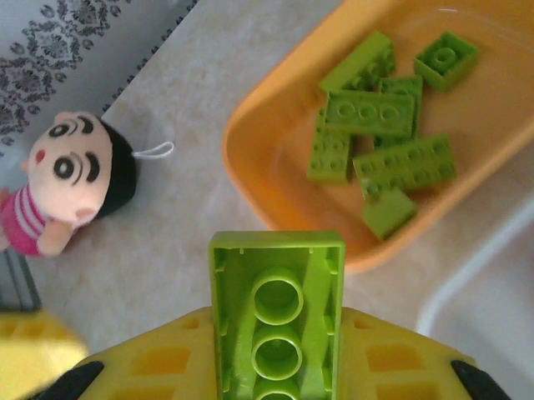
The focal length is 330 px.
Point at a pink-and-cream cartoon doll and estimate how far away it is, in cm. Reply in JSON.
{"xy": [71, 179], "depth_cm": 30.3}
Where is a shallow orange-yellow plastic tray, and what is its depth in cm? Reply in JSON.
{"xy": [275, 201], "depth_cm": 26.7}
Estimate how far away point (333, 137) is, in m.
0.263
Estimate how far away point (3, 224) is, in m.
0.353
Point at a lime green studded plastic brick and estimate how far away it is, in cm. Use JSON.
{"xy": [276, 292], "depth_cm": 8.2}
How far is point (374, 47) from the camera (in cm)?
26.1
